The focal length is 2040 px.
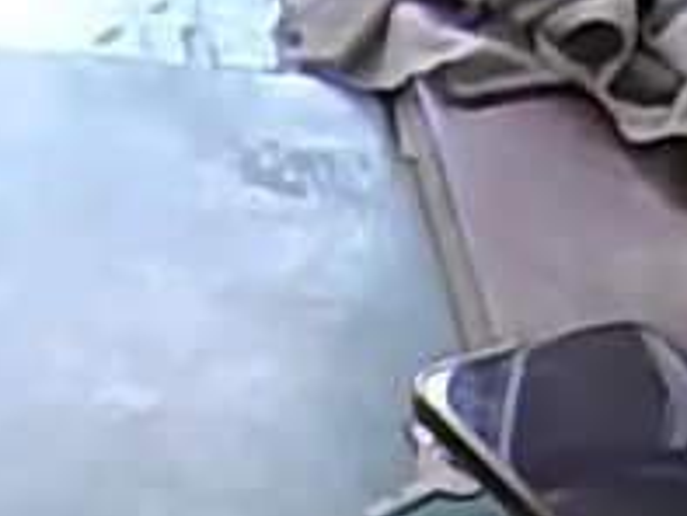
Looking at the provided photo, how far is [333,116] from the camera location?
0.69 meters

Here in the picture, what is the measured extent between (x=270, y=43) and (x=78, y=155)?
0.375ft

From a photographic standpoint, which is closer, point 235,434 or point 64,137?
point 235,434

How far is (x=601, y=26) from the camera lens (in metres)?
0.68

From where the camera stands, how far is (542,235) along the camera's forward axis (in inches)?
23.87

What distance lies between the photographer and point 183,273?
0.58 metres

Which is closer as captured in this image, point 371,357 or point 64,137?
point 371,357

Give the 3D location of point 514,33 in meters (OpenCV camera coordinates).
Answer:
(0.058, -0.076, 0.690)

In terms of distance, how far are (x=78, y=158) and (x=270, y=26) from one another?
12.2cm

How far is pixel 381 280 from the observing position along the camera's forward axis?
23.52 inches

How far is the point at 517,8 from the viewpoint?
27.25 inches

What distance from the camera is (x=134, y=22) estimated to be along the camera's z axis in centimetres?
73.5

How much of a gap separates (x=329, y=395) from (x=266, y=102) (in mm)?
182

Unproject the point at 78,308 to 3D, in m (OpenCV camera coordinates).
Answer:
(-0.070, 0.014, 0.559)

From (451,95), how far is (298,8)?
92mm

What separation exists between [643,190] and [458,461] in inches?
5.74

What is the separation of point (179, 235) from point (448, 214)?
80 millimetres

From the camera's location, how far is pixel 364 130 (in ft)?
2.26

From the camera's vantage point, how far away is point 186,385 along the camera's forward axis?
53.8 cm

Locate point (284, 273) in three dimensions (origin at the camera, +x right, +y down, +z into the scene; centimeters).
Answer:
(-1.7, 0.5, 59.4)
